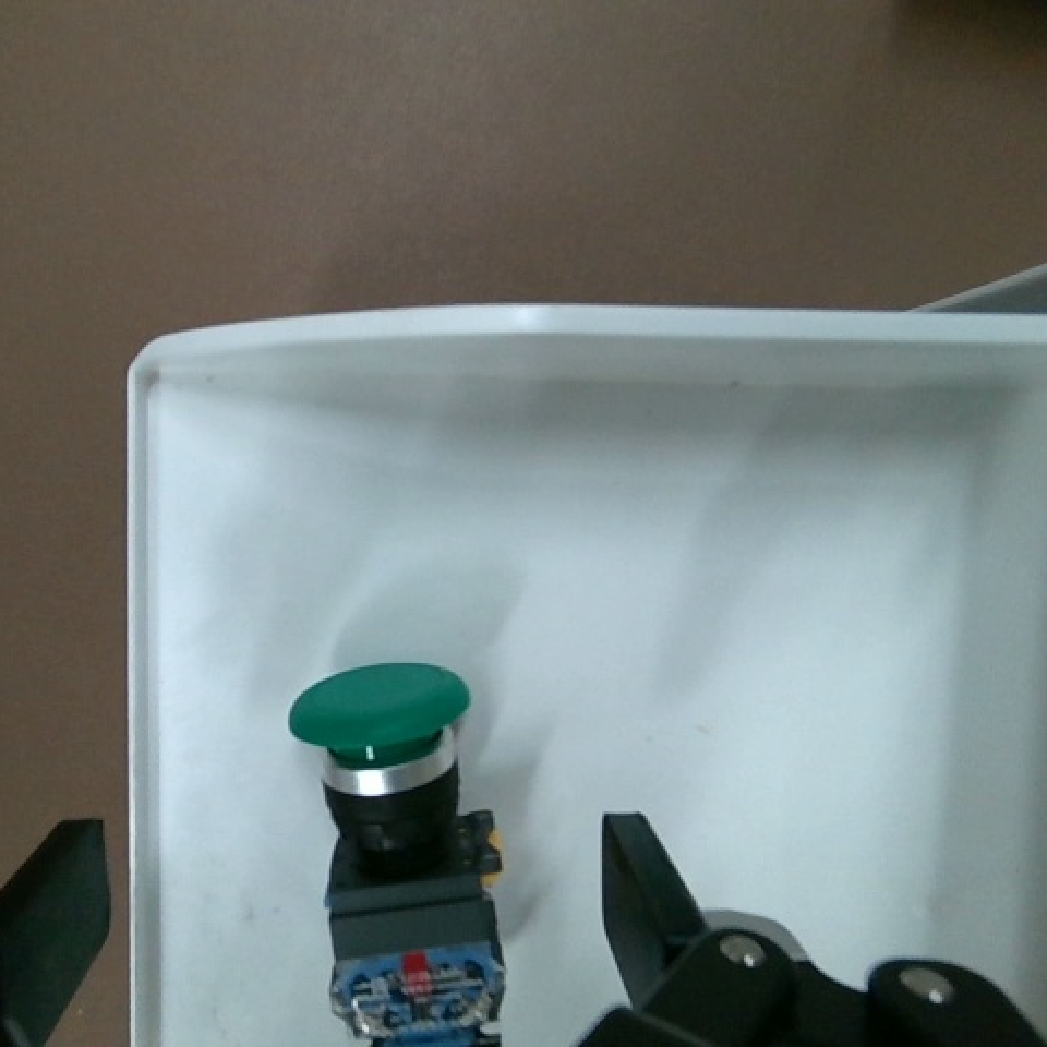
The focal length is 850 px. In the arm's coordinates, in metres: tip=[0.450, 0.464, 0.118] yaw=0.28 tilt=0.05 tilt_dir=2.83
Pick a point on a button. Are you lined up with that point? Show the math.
Button: pixel (382, 812)
Going straight down, the gripper lands at: (358, 818)
Gap right in the picture ≈ 0.006 m
Gap up in the picture ≈ 0.002 m
Picture right, in the arm's axes = (cos(yaw), sin(yaw)) = (cos(0.28), sin(0.28)) = (0.961, 0.276)
Picture up, in the arm's axes = (-sin(yaw), cos(yaw)) = (-0.276, 0.961)
Move = gap right * picture right + gap up * picture up = 0.006 * (0.961, 0.276) + 0.002 * (-0.276, 0.961) = (0.005, 0.004) m
New position = tip + move = (0.450, 0.464) + (0.005, 0.004) = (0.455, 0.468) m
Length of the move = sqrt(0.005^2 + 0.004^2) = 0.006 m
Lined up (within 0.02 m)? 0.006 < 0.02, so yes
